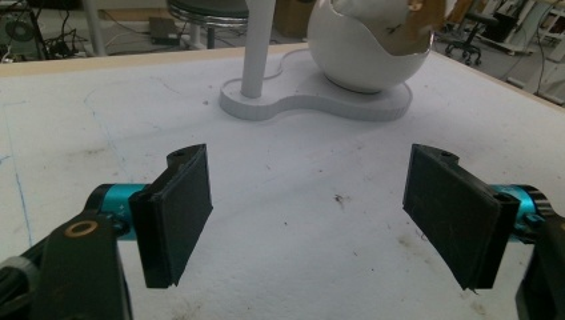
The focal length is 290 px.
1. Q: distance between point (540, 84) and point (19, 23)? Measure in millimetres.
3437 millimetres or so.
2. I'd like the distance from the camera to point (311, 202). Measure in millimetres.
205 millimetres, roughly.
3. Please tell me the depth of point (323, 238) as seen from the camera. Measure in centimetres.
That's 18.3 centimetres.
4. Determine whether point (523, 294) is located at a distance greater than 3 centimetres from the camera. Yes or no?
Yes
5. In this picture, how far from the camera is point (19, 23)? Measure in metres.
Its depth is about 1.152 metres.
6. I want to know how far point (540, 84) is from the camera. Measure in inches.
Its depth is about 94.4 inches.
